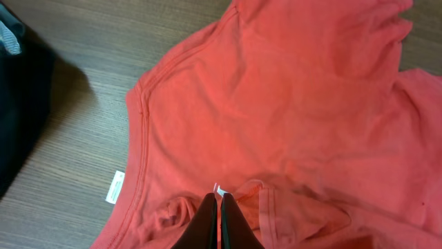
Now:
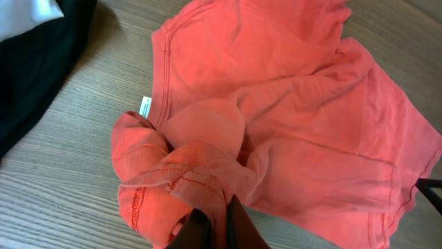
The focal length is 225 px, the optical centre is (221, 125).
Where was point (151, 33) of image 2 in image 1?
[126, 92]
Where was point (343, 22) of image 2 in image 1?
[401, 41]
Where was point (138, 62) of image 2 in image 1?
[111, 129]
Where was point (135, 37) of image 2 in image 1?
[108, 99]
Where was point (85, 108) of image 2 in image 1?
[46, 194]
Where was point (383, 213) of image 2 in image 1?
out of view
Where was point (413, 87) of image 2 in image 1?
out of view
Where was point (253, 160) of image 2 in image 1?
out of view
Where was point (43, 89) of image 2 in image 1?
out of view
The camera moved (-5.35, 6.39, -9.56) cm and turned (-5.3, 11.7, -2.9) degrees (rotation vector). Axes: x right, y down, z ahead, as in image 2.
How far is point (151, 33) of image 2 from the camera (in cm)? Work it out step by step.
Match in image 1: (126, 92)
Lens distortion: small
With the camera's turn undone = (126, 92) rotated by (5.3, -11.7, 2.9) degrees = (66, 58)
Shift in x = 66 − 151 = -85 px
Pixels from centre = 66 − 221 = -155 px
Depth = (focal length × move right − pixels from centre × move ahead) ÷ shift = (225 × (-5.35) − (-155) × (-9.56)) ÷ (-85) = (-1203.75 − 1481.8) ÷ (-85) = -2685.55 ÷ (-85) = 31.6 cm
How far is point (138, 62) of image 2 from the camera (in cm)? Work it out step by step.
Match in image 1: (111, 129)
Lens distortion: small
With the camera's turn undone = (111, 129) rotated by (5.3, -11.7, 2.9) degrees = (47, 100)
Shift in x = 47 − 138 = -91 px
Pixels from centre = 47 − 221 = -174 px
Depth = (focal length × move right − pixels from centre × move ahead) ÷ shift = (225 × (-5.35) − (-174) × (-9.56)) ÷ (-91) = (-1203.75 − 1663.44) ÷ (-91) = -2867.19 ÷ (-91) = 31.5 cm
